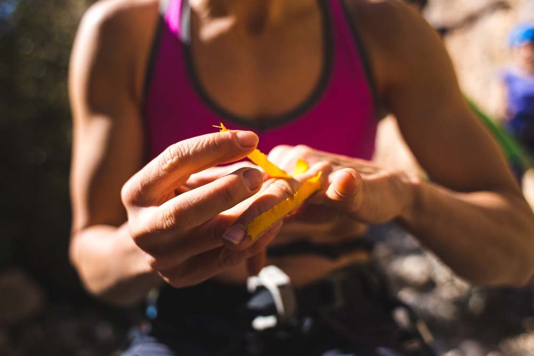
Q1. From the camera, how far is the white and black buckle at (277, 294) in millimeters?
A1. Close to 665 millimetres.

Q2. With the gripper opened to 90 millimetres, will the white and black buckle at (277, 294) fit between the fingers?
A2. yes

